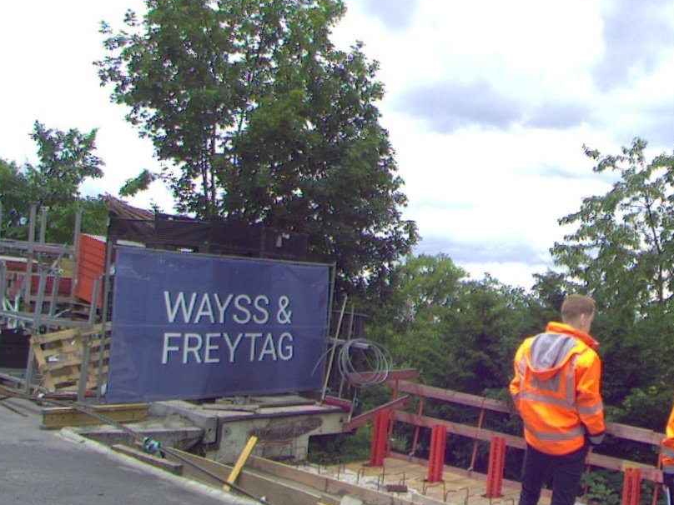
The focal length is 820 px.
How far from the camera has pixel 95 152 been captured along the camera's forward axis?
25.0 meters

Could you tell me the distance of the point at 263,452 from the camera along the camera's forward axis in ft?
35.4

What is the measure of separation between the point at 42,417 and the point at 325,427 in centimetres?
360

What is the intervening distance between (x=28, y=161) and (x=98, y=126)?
115 inches

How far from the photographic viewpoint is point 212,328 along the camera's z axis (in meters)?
11.0

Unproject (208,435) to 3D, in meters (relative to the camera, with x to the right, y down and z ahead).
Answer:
(-1.50, 2.12, 10.15)

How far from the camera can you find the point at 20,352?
1273cm

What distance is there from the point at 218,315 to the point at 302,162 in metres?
5.95

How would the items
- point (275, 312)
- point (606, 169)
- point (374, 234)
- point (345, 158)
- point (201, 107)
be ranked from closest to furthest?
point (275, 312)
point (606, 169)
point (201, 107)
point (345, 158)
point (374, 234)

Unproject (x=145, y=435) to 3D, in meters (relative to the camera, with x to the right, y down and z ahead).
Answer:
(-2.08, 1.97, 9.53)

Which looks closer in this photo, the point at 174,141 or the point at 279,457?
the point at 279,457

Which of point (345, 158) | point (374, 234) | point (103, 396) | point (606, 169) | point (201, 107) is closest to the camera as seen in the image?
point (103, 396)

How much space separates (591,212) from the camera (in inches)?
550

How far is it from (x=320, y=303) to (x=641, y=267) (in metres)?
5.49

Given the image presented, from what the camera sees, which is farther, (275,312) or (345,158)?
(345,158)

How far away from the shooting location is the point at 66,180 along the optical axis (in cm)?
2500

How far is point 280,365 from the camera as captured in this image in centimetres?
1172

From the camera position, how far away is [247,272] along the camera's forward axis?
444 inches

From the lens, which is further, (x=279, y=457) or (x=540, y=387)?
(x=279, y=457)

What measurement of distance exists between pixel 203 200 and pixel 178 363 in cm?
791

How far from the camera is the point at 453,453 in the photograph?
13.9m

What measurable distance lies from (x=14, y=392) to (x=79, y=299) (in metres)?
2.40

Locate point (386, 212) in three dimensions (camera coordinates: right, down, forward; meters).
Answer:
(0.98, -0.74, 16.16)
